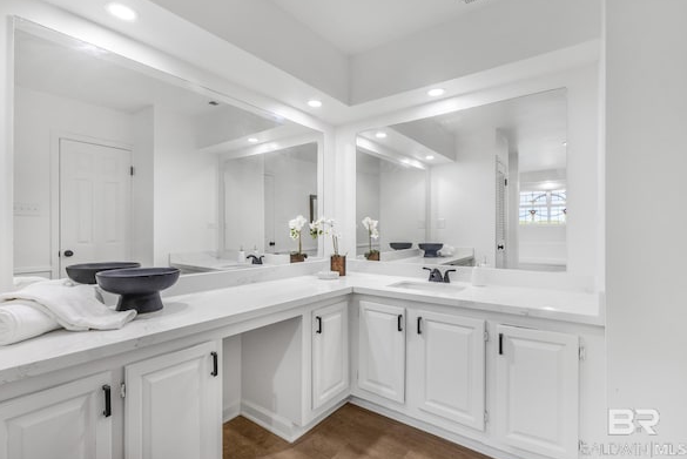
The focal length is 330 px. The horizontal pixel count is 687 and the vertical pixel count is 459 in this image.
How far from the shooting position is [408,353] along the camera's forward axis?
2.05 m

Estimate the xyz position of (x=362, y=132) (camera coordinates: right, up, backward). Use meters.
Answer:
(0.17, 0.88, -2.98)

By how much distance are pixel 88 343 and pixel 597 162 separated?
103 inches

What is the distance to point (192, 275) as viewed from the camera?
2.03m

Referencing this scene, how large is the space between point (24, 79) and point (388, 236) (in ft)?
7.86

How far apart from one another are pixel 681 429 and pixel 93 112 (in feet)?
9.00

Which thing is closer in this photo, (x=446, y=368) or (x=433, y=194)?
(x=446, y=368)

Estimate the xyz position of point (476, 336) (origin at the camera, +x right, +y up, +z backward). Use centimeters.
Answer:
(74, -59, -179)

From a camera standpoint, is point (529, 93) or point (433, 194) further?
point (433, 194)

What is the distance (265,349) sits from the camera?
7.06ft

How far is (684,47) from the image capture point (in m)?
1.11

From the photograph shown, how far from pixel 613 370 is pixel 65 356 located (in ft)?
6.12

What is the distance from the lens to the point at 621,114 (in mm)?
1194

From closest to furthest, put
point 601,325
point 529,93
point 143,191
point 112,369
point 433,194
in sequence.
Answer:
point 112,369, point 601,325, point 143,191, point 529,93, point 433,194

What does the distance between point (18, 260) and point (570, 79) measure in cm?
306

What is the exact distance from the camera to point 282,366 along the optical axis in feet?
6.72

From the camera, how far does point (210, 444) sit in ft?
4.84

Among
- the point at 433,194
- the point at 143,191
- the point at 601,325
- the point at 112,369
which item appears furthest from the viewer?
the point at 433,194

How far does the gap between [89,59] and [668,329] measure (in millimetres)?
2677

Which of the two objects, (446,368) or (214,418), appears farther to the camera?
(446,368)

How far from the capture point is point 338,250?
3.09 meters

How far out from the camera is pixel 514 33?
1969 millimetres

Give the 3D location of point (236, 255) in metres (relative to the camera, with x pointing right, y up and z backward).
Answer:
(-0.76, -0.19, -2.35)
